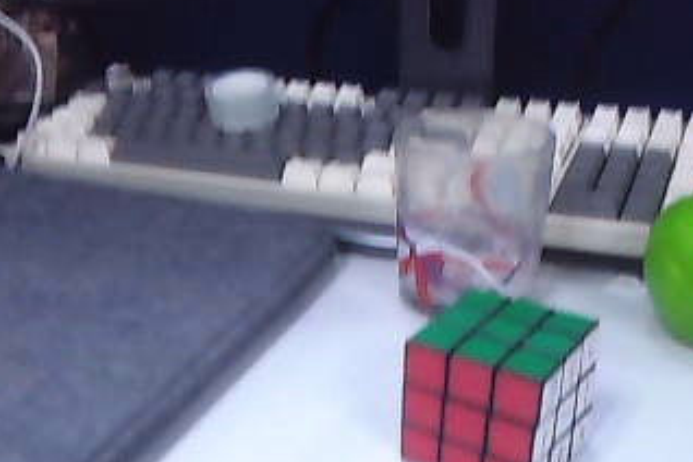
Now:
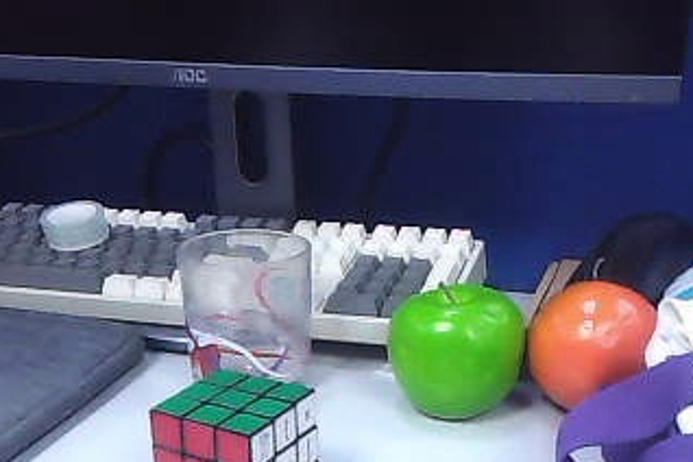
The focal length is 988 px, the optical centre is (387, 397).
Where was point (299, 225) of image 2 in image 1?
[501, 104]
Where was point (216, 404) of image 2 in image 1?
[486, 336]
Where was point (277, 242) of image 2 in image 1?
[508, 129]
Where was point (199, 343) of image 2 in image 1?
[417, 249]
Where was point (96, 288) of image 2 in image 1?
[274, 176]
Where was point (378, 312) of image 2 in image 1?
[617, 215]
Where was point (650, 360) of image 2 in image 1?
out of view
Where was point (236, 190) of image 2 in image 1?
[425, 60]
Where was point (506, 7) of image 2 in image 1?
out of view
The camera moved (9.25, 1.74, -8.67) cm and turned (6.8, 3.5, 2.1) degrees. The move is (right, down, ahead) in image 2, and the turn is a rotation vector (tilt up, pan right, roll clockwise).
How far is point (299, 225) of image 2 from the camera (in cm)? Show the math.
In image 1: (501, 104)
Lens distortion: small
With the camera's turn undone = (501, 104) rotated by (-6.8, -3.5, -2.1) degrees = (430, 226)
Shift in x = 430 − 299 = 131 px
Pixels from centre = 430 − 387 = 43 px
Depth = (focal length × move right − pixels from centre × move ahead) / shift = (988 × 9.25 − 43 × (-8.67)) / 131 = (9139 − (-372.81)) / 131 = 9511.81 / 131 = 72.6 cm
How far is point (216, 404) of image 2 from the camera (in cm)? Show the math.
In image 1: (486, 336)
Lens distortion: small
With the camera's turn undone = (486, 336) rotated by (-6.8, -3.5, -2.1) degrees = (425, 451)
Shift in x = 425 − 216 = 209 px
Pixels from centre = 425 − 387 = 38 px
Depth = (focal length × move right − pixels from centre × move ahead) / shift = (988 × 9.25 − 38 × (-8.67)) / 209 = (9139 − (-329.46)) / 209 = 9468.46 / 209 = 45.3 cm
